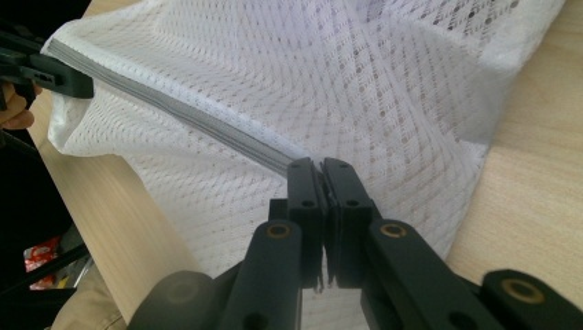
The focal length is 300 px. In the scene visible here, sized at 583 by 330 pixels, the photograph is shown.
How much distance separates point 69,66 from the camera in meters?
0.186

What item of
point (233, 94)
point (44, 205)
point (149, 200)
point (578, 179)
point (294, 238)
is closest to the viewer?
point (294, 238)

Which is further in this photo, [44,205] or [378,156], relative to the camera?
[44,205]

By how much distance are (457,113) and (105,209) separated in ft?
0.934

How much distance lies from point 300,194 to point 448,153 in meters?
0.068

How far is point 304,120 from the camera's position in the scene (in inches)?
5.82

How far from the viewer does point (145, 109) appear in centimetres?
18.3

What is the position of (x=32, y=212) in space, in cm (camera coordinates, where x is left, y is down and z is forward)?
(112.2, 20.8, 128.7)

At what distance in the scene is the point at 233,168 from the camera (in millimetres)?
172

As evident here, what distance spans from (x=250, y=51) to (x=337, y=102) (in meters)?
0.073

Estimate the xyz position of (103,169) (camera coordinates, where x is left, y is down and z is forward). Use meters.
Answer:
(0.181, 0.005, 0.288)

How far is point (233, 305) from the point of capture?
4.8 centimetres

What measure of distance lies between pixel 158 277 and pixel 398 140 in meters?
0.186

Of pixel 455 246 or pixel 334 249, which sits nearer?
pixel 334 249

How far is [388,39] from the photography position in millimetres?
143

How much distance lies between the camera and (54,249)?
1.528 m

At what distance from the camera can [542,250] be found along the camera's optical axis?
109 mm

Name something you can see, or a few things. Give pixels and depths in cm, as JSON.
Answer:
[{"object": "grey strip", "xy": [206, 124], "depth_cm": 15.4}, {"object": "bag", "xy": [344, 83], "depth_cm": 15.1}]
